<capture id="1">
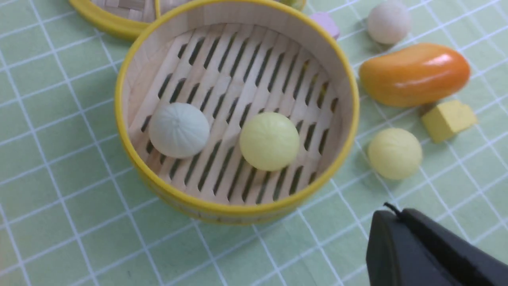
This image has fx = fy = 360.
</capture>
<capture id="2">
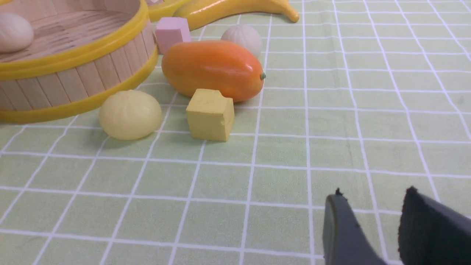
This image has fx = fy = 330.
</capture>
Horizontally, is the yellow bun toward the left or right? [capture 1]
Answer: Right
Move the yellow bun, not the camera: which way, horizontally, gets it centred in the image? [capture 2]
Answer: Right
